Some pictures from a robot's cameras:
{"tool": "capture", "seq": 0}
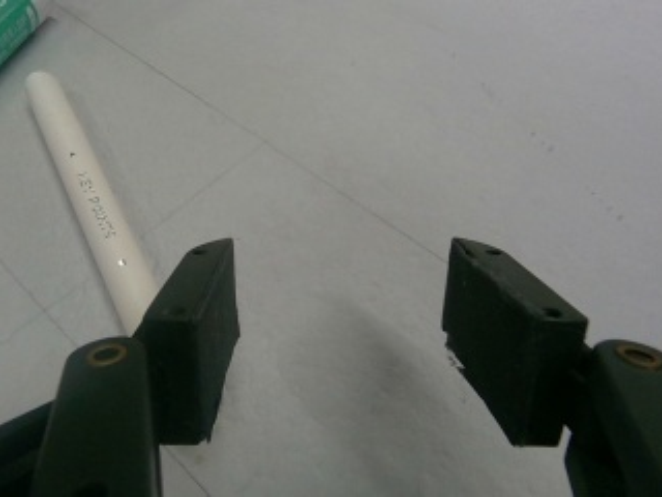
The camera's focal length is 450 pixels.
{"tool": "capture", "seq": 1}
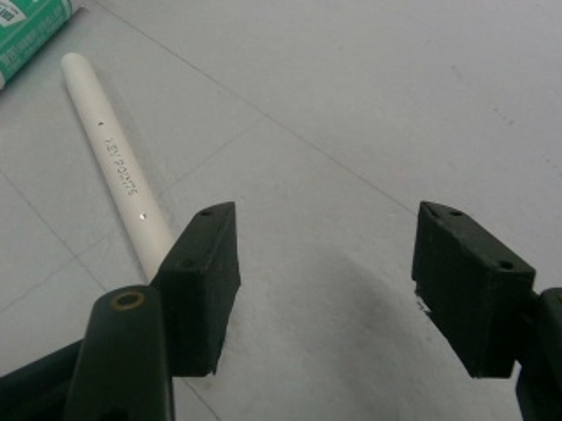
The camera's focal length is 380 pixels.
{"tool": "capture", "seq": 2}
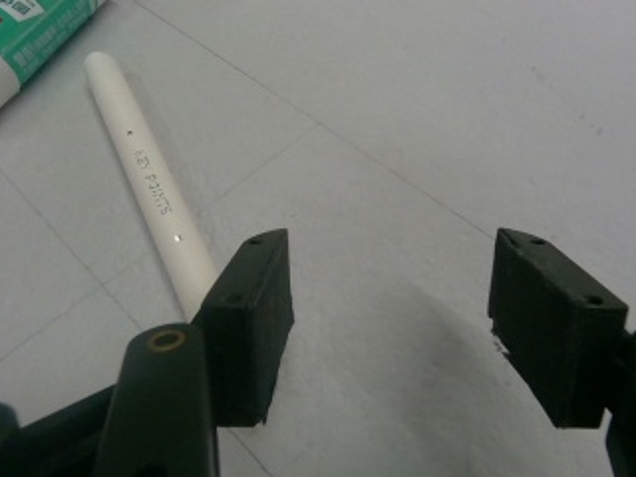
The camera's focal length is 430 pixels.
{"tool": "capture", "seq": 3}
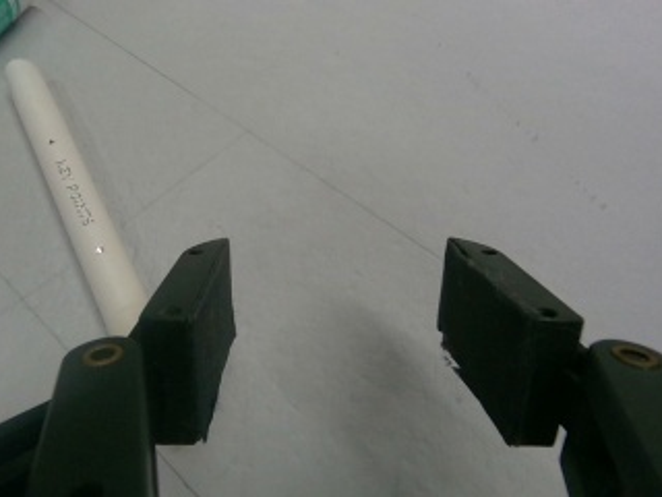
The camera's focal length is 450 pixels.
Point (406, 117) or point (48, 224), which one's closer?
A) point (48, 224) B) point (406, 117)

A) point (48, 224)

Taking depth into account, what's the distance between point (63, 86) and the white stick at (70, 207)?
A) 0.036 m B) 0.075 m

B) 0.075 m

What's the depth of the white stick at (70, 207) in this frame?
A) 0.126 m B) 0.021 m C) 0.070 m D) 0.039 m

A) 0.126 m

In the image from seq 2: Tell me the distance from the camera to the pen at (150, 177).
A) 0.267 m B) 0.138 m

B) 0.138 m

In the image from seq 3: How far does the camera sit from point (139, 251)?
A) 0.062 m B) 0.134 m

B) 0.134 m

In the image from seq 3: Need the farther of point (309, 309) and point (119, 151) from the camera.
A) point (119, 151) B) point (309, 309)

A) point (119, 151)

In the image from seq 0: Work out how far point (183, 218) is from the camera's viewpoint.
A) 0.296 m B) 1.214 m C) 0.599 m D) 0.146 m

D) 0.146 m

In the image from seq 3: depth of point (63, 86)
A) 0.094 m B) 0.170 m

B) 0.170 m

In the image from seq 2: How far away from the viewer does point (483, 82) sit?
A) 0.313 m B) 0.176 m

B) 0.176 m

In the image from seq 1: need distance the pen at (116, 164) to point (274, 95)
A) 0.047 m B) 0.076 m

B) 0.076 m

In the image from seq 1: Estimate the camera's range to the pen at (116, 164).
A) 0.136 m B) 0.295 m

A) 0.136 m

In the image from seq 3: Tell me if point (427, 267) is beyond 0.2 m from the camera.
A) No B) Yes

A) No

